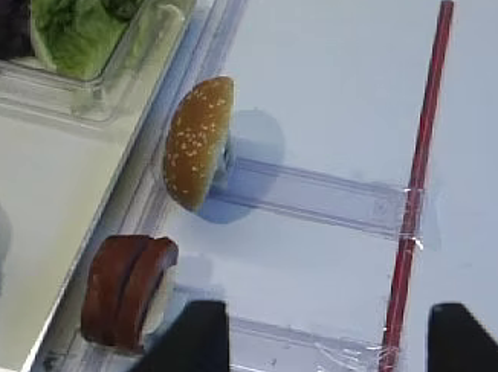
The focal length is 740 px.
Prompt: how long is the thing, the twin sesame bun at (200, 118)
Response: 79 mm

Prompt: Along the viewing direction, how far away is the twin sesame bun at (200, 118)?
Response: 430 mm

